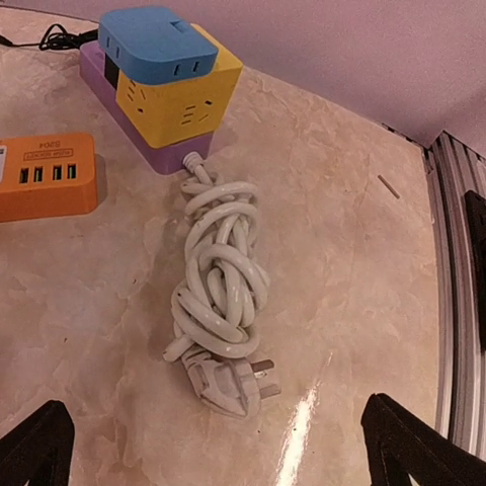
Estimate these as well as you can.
- lateral/vertical alignment correction for the orange socket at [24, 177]
Answer in a sentence.
- It needs 11.8 cm left and 3.6 cm up.
- Advance the TCP 30 cm along its approach direction: would it remain short of the orange socket? Answer yes or no.
- No.
